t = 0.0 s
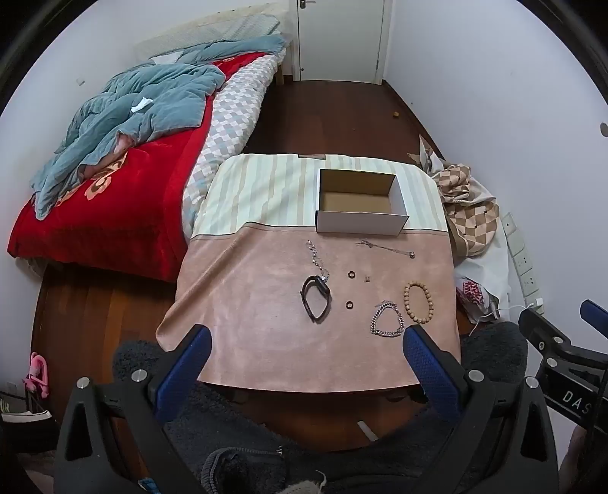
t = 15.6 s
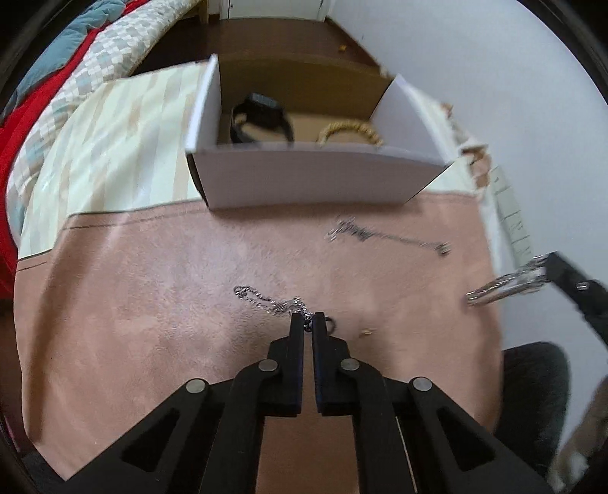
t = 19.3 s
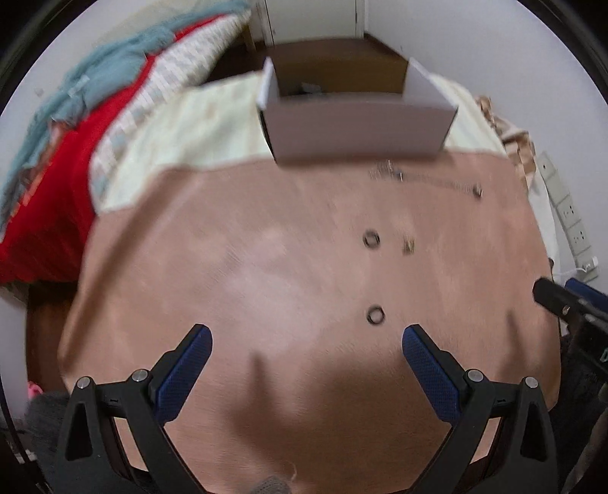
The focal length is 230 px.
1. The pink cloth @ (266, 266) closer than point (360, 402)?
No.
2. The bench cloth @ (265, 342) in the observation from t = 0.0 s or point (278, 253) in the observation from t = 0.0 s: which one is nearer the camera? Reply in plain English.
Of the bench cloth @ (265, 342) in the observation from t = 0.0 s and point (278, 253) in the observation from t = 0.0 s, the one in front from the camera's view is the bench cloth @ (265, 342) in the observation from t = 0.0 s.
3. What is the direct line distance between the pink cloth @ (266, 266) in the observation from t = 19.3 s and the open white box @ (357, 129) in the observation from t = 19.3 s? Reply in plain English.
The straight-line distance between the pink cloth @ (266, 266) in the observation from t = 19.3 s and the open white box @ (357, 129) in the observation from t = 19.3 s is 145 millimetres.
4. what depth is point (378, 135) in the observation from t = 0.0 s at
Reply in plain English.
The distance between the lens and point (378, 135) in the observation from t = 0.0 s is 1385 millimetres.
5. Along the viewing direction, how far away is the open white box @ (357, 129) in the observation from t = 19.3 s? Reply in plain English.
The depth of the open white box @ (357, 129) in the observation from t = 19.3 s is 184 millimetres.
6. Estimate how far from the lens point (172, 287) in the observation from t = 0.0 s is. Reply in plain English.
The depth of point (172, 287) in the observation from t = 0.0 s is 891 millimetres.
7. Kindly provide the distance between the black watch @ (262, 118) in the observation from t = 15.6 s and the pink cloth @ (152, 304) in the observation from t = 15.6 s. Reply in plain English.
The black watch @ (262, 118) in the observation from t = 15.6 s and the pink cloth @ (152, 304) in the observation from t = 15.6 s are 183 millimetres apart.
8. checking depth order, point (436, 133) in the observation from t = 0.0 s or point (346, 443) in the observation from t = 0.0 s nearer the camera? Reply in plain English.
From the camera's viewpoint, the closer of point (436, 133) in the observation from t = 0.0 s and point (346, 443) in the observation from t = 0.0 s is point (346, 443) in the observation from t = 0.0 s.
